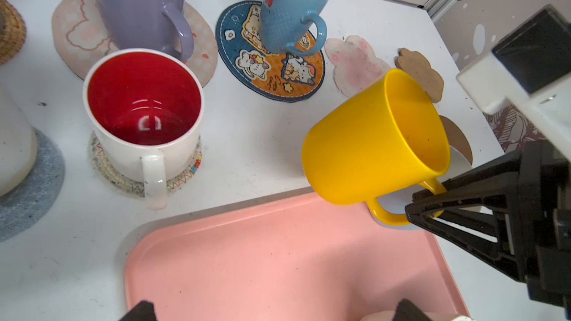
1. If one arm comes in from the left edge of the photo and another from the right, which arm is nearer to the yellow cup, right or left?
right
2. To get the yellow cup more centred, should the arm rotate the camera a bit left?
no
